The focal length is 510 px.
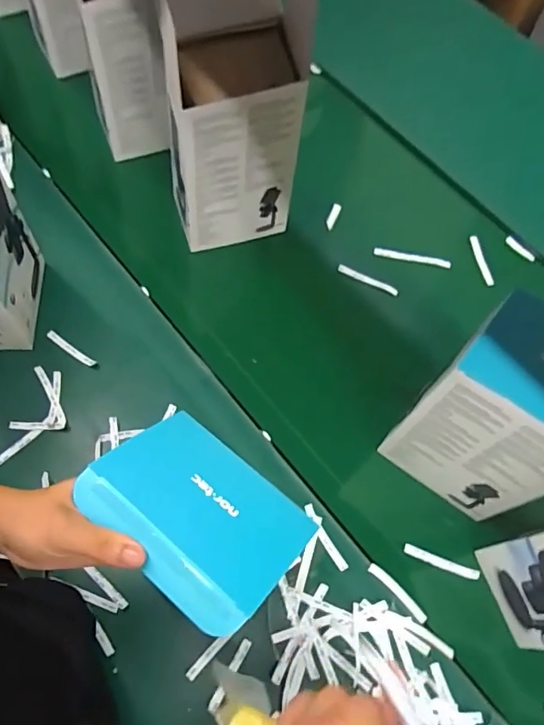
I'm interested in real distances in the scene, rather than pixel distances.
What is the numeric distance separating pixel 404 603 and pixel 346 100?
85.9 cm

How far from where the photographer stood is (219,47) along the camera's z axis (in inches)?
26.08

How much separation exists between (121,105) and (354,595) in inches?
30.05

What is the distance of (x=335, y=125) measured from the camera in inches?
41.42

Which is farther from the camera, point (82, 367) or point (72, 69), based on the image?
point (72, 69)

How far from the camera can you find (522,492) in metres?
0.56

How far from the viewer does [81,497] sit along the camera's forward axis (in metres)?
0.32

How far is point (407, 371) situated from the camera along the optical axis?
2.588 feet

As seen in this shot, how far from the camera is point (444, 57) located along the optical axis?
1.29m

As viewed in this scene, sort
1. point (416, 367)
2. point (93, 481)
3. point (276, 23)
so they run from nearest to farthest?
point (93, 481) → point (276, 23) → point (416, 367)

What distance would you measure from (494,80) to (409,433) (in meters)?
1.01

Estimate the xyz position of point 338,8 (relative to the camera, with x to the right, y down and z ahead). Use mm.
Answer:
(121, -711, 1236)

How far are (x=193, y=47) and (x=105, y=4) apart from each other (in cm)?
13.8

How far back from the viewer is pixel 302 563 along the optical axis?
1.959 feet

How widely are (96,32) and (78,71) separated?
26.8cm

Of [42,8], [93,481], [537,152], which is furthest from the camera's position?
[537,152]

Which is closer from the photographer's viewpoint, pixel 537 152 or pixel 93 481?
pixel 93 481

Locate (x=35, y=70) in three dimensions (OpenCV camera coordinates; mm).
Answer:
(-491, -582, 1111)

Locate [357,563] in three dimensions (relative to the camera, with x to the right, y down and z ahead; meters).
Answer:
(0.101, 0.247, 0.606)

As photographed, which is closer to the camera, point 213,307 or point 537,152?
point 213,307

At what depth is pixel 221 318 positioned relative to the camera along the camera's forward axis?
2.765 feet

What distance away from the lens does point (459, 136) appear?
4.760 ft

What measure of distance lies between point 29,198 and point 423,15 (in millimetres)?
892
